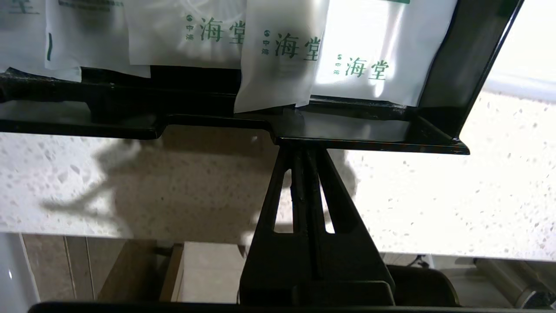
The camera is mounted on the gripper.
Query: Compare the depth of the point at (236, 145) and the point at (412, 47). Which is farther?
Result: the point at (236, 145)
Query: What's the depth to the point at (237, 207)?
Result: 18 cm
Query: From where this photo was taken, how far away is the point at (66, 184)?
Result: 15 cm
